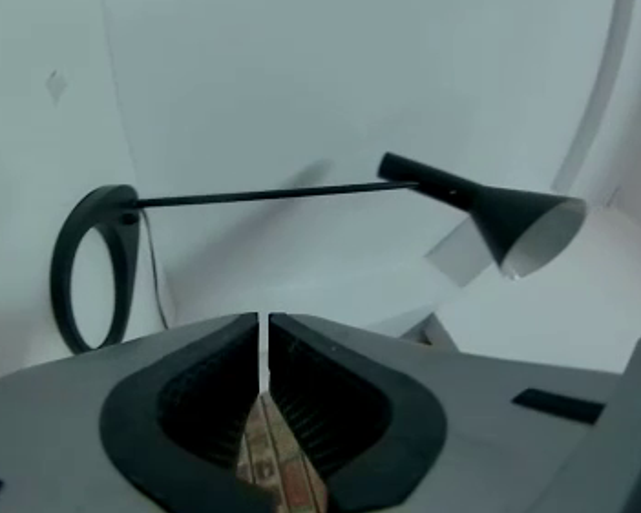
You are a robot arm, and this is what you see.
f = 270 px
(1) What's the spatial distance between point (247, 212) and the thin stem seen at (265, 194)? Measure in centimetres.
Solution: ~17.1cm
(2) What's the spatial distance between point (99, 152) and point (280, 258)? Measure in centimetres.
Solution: ~40.1cm
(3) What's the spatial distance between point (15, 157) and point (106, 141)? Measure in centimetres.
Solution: ~16.9cm
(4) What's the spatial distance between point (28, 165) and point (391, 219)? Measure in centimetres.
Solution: ~62.2cm
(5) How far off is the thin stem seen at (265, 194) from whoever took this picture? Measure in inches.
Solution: ~12.1in
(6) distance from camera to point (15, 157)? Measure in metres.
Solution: ~0.106m
